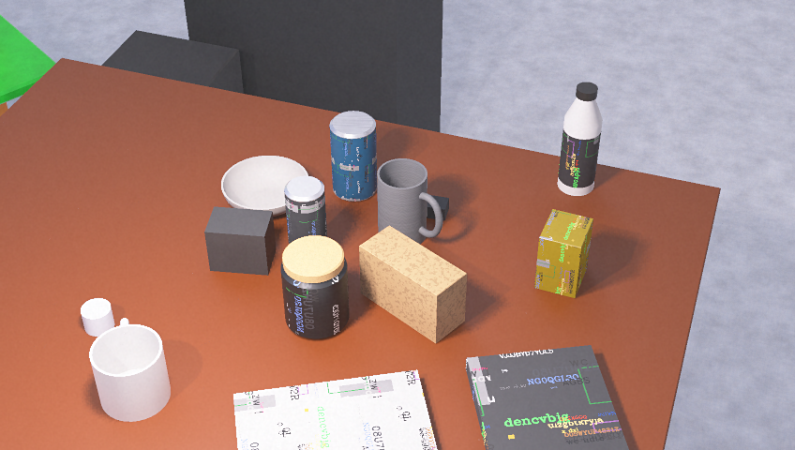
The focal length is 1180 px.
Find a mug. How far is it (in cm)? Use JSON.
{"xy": [406, 202], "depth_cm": 159.4}
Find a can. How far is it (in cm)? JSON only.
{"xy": [353, 156], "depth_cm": 167.2}
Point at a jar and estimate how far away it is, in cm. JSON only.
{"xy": [315, 287], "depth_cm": 145.3}
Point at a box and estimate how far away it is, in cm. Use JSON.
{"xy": [412, 283], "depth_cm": 147.9}
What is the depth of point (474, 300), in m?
1.57
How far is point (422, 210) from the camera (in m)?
1.62
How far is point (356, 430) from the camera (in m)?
1.38
